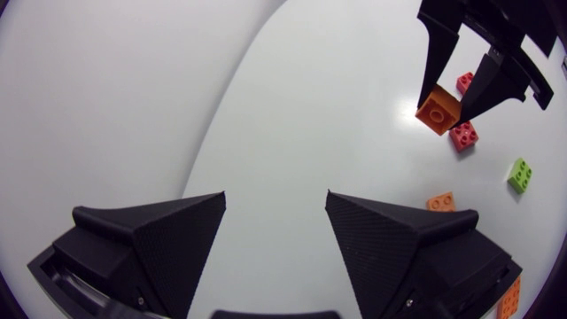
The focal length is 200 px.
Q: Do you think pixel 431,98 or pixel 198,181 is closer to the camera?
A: pixel 431,98
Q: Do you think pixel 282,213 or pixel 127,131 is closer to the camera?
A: pixel 282,213
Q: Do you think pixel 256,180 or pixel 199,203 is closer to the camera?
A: pixel 199,203
